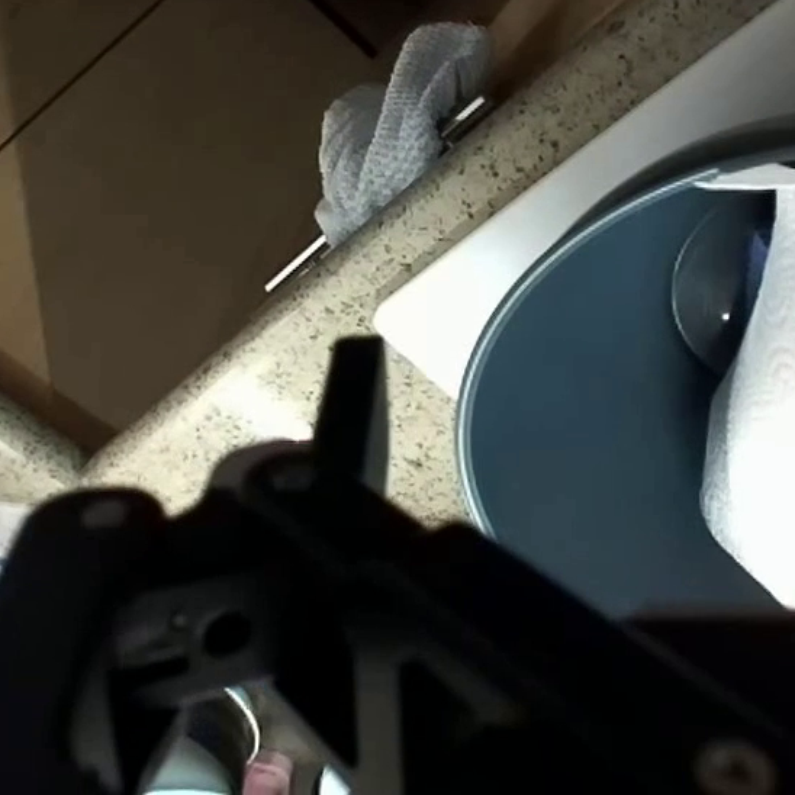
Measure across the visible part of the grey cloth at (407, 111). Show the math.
Actual span: about 13.6 cm
Endpoints: (322, 187), (488, 39)
Apparent span = sqrt((488 - 322)^2 + (187 - 39)^2) = 222 px
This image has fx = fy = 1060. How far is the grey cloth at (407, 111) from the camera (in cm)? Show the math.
Depth = focal length * actual span / apparent span = 1060 * 13.6 / 222 = 64.9 cm
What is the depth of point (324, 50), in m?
1.244
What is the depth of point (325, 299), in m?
0.566
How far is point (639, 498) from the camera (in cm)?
50.5
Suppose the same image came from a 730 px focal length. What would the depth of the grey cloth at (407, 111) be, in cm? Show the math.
Depth = focal length * actual span / apparent span = 730 * 13.6 / 222 = 44.7 cm
